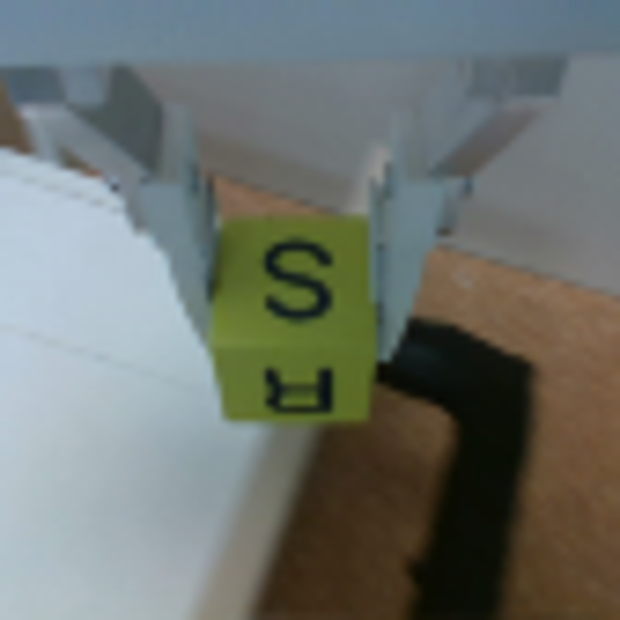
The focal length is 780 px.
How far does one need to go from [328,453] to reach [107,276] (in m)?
0.176

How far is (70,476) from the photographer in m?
0.281

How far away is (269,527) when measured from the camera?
0.788ft

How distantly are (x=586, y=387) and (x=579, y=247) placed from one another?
0.087 metres

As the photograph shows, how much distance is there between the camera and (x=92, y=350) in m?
0.305

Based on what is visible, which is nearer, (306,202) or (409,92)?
(409,92)

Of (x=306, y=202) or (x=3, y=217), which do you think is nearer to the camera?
(x=3, y=217)

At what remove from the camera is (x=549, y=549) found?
432mm

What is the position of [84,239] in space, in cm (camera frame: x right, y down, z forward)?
(-9.8, -3.0, 32.8)

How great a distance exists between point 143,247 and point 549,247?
27.0 cm

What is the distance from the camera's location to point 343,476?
0.434m

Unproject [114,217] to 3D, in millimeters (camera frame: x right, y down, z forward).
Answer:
(-87, -40, 334)

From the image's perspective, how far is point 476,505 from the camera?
0.272 meters

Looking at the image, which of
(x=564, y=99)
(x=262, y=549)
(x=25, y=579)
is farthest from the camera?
(x=564, y=99)

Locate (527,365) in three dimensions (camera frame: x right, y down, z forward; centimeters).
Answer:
(8.2, 2.1, 30.6)

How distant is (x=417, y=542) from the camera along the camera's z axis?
0.421 m

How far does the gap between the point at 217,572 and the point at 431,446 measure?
23.5 centimetres

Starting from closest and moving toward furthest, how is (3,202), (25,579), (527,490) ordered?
1. (25,579)
2. (3,202)
3. (527,490)

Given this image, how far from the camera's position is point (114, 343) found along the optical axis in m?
0.307

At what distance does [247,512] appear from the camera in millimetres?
242

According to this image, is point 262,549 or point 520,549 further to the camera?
point 520,549

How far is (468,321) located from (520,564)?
0.147 m

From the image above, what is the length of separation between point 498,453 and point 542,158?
209 millimetres
